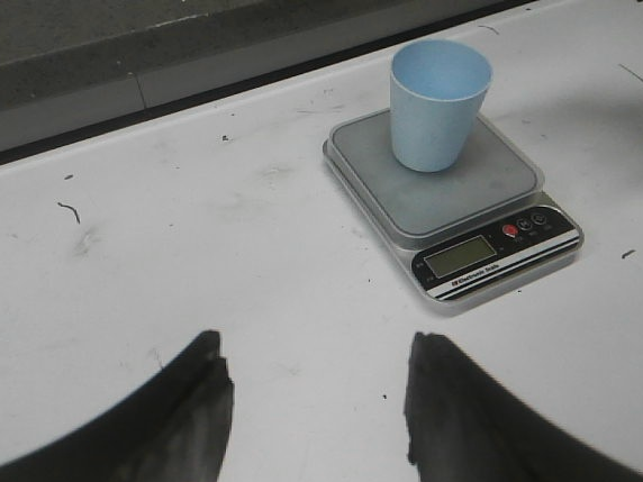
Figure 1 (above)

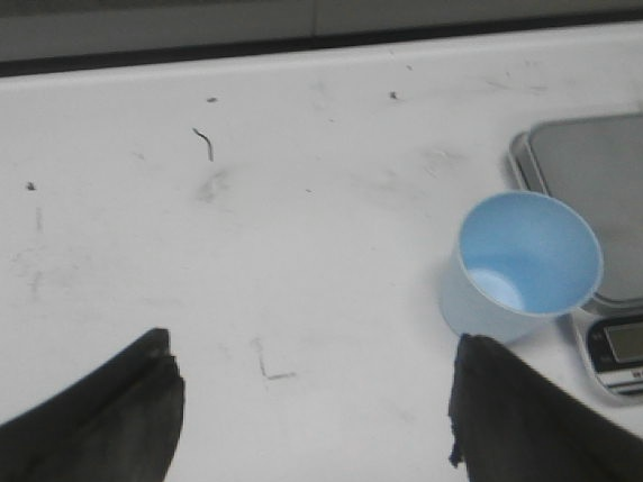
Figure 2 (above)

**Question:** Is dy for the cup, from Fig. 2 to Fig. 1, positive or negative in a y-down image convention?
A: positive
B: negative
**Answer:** B

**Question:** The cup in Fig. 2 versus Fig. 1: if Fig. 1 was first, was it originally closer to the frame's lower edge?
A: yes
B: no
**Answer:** B

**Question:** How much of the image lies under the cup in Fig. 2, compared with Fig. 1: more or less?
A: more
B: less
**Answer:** B

